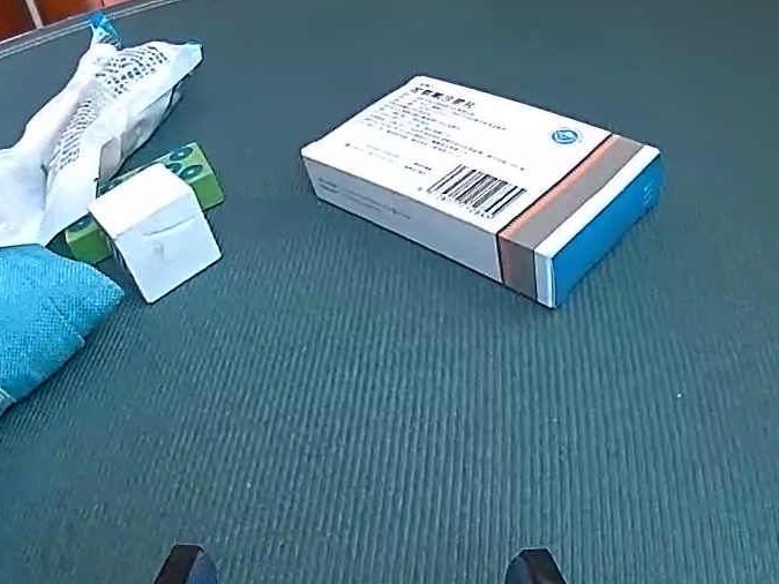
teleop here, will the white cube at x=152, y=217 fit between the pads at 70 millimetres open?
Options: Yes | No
Yes
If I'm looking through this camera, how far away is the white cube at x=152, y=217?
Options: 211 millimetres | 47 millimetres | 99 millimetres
211 millimetres
